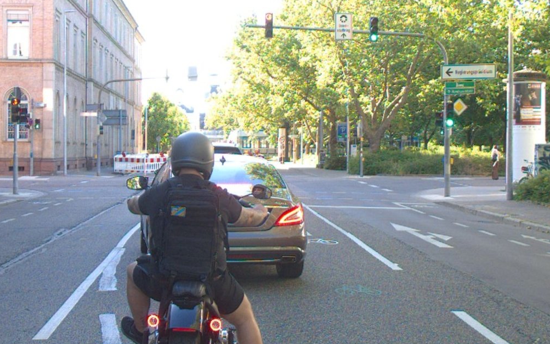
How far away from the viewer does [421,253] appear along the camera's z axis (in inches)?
533

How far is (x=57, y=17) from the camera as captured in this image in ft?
162

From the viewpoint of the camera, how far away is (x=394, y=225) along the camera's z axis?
61.6 feet

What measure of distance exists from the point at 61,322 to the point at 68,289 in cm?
183

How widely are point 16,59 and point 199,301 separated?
4563cm

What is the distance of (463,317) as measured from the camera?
8.51 meters

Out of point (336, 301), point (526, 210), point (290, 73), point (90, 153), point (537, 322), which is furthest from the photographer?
point (290, 73)

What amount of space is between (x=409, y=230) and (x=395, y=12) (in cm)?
3367

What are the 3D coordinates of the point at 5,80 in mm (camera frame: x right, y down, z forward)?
(-14652, -4739, 47372)

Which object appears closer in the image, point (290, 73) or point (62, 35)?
point (62, 35)

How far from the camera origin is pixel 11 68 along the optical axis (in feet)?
155

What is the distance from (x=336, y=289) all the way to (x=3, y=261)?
5193 mm

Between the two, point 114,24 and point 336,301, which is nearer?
point 336,301

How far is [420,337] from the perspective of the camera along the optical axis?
743cm

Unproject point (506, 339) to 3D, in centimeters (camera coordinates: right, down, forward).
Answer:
(191, 132, 746)

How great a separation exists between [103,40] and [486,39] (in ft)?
97.1

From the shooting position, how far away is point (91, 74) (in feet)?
197

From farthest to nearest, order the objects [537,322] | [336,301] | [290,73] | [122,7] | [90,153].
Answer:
[122,7] → [290,73] → [90,153] → [336,301] → [537,322]

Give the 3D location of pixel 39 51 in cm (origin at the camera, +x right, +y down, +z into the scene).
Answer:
(-1279, -625, 4745)

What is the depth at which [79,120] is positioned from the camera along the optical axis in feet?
187

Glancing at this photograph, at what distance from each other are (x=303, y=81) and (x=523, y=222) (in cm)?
5003

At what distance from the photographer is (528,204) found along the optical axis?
963 inches

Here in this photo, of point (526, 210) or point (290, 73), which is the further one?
point (290, 73)
